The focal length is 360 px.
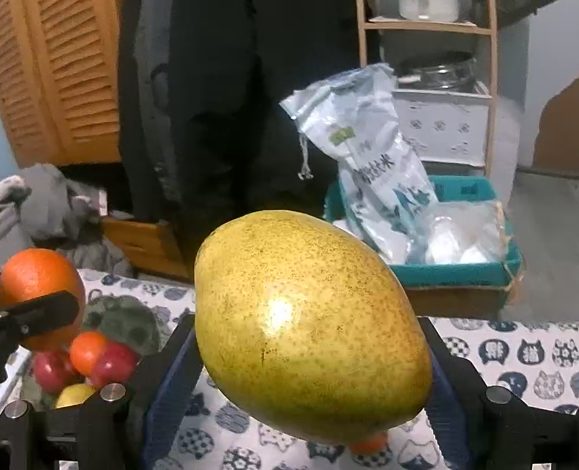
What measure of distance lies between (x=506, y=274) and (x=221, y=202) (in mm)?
547

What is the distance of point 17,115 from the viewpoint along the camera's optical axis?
0.932m

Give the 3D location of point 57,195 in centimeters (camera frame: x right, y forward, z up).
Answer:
(-66.7, 86.9, 11.1)

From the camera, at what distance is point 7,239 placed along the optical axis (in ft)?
2.038

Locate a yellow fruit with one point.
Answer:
(74,396)

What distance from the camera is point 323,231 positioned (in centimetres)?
9.3

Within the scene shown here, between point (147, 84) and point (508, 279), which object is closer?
point (508, 279)

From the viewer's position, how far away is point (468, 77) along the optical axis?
2.361 ft

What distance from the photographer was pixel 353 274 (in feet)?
0.273

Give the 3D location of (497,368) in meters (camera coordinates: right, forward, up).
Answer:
(0.241, 0.346, -0.158)

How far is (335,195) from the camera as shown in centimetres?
72.1

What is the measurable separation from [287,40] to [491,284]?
0.555 meters

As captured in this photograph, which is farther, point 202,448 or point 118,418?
point 202,448

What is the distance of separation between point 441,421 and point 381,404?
19mm

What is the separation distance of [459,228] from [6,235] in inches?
36.38

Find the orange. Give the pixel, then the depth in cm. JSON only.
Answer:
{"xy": [39, 283], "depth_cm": 15.7}

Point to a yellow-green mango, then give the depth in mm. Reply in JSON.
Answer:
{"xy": [312, 326], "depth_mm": 76}

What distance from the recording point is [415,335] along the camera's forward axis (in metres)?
0.085

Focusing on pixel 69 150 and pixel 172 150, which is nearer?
pixel 172 150

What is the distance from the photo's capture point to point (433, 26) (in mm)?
612
